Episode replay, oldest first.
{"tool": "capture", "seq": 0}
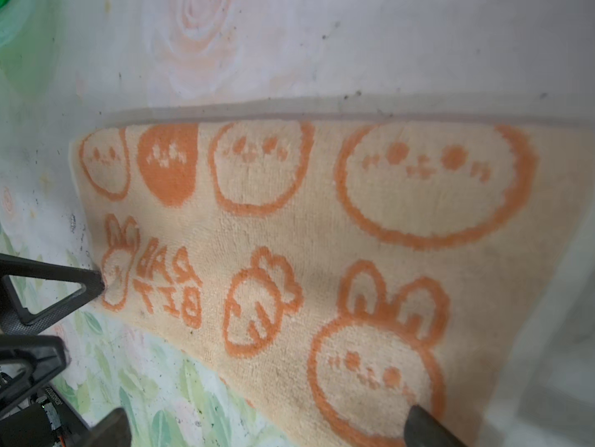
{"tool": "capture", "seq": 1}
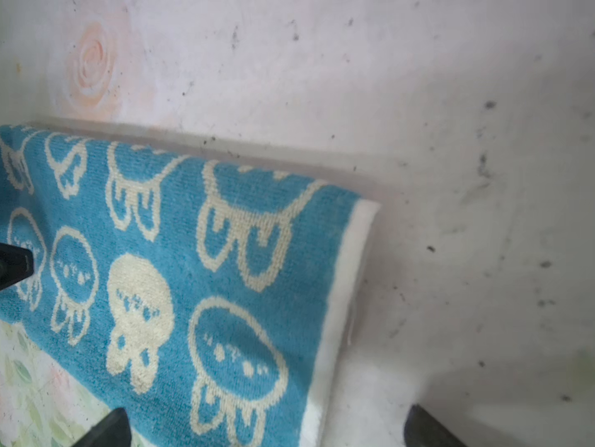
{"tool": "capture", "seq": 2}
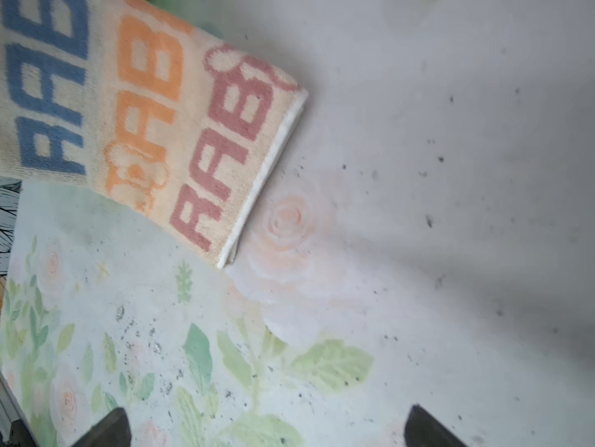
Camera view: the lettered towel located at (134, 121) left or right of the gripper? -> Left
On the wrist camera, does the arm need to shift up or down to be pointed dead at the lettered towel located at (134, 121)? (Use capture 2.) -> Up
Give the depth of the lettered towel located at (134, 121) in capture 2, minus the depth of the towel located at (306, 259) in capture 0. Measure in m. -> 0.089 m
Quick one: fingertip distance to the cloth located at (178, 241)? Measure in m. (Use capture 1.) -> 0.073 m
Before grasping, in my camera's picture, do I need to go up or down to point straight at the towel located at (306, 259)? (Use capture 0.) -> Up
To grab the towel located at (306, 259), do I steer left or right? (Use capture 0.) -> Right
